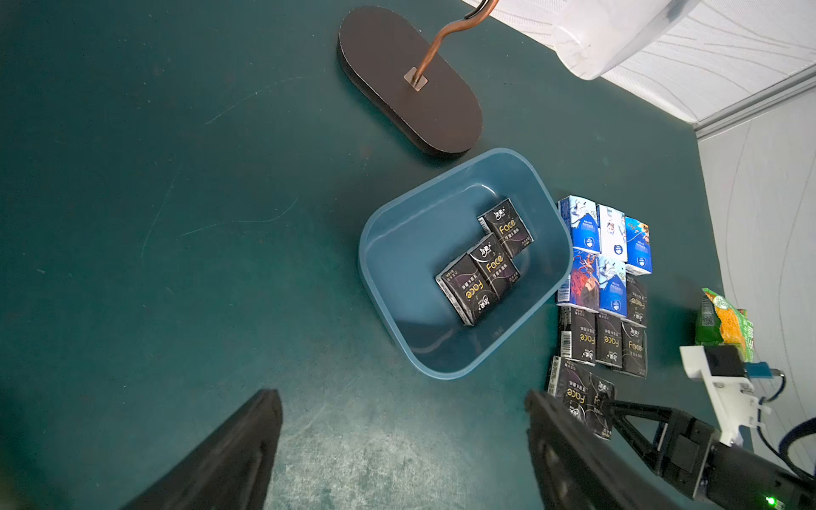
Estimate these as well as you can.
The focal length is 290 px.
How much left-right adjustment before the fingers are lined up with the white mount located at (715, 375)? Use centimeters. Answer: 32cm right
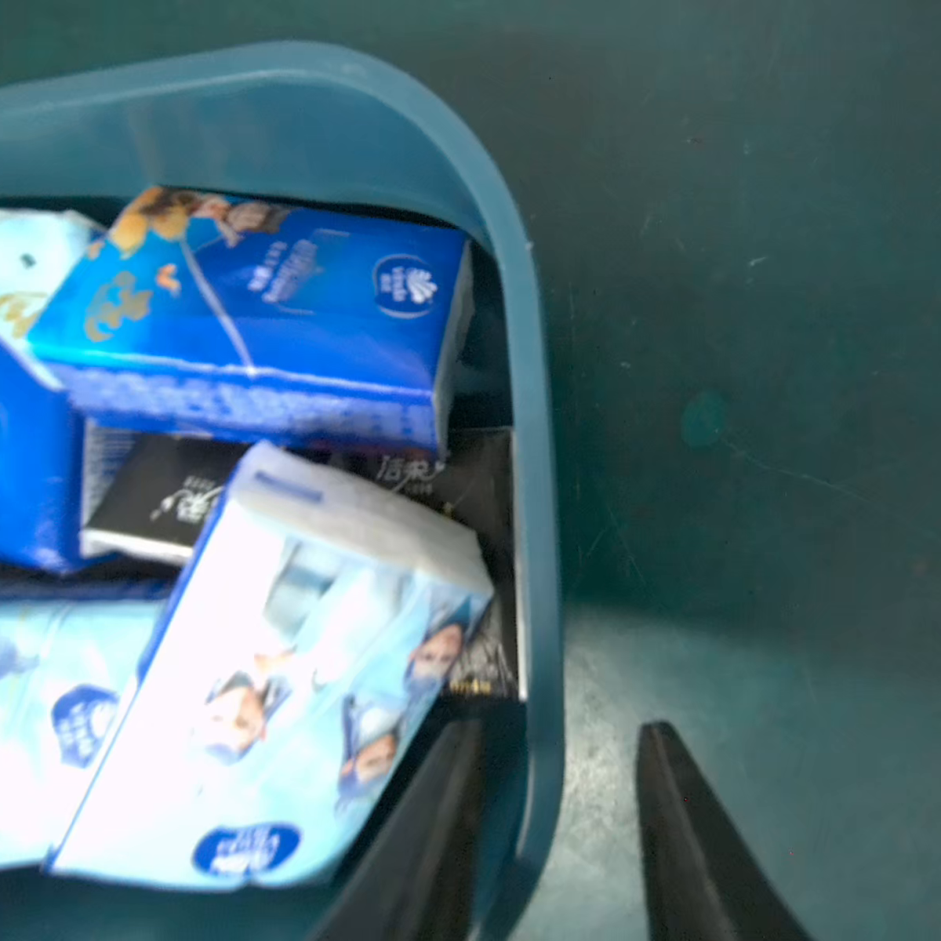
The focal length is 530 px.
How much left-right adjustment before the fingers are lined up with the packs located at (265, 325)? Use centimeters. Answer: 5cm left
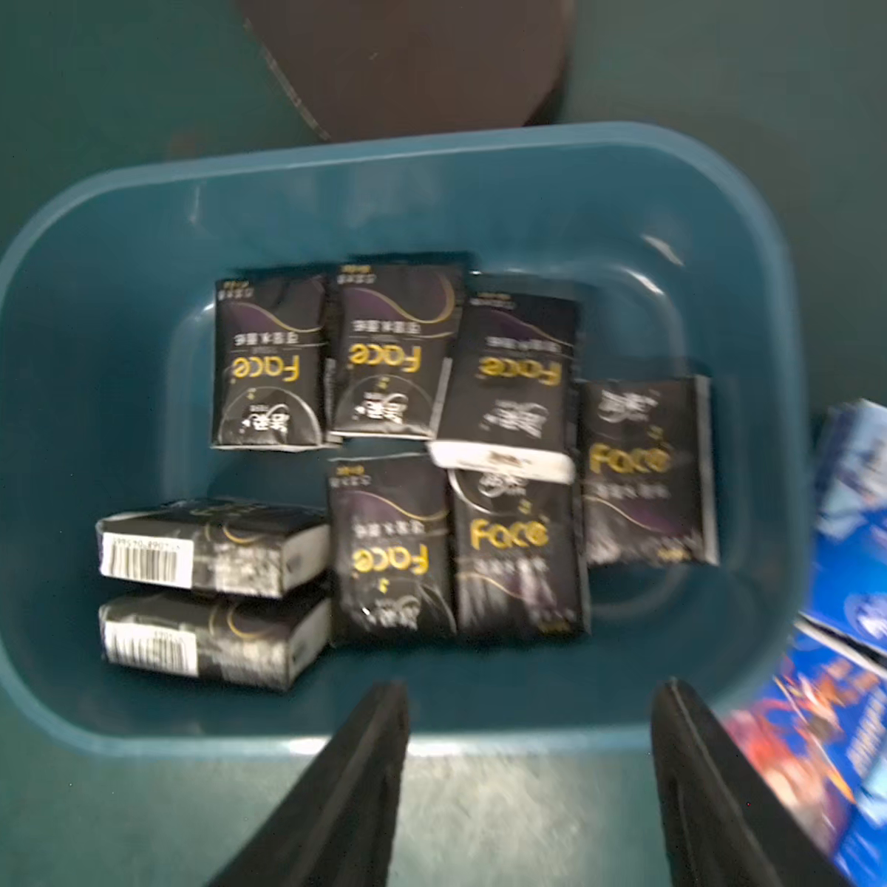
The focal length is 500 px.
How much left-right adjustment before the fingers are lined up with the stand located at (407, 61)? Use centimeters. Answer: 4cm left
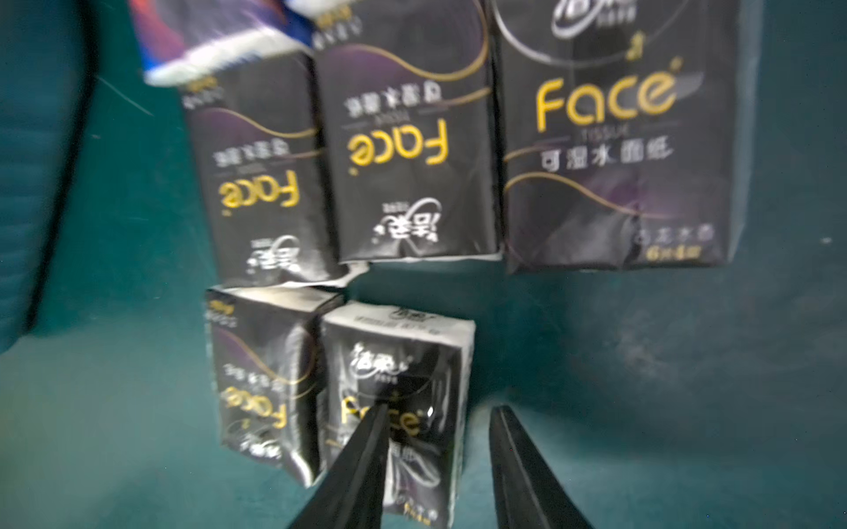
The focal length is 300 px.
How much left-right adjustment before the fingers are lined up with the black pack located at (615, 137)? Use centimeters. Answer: 4cm right
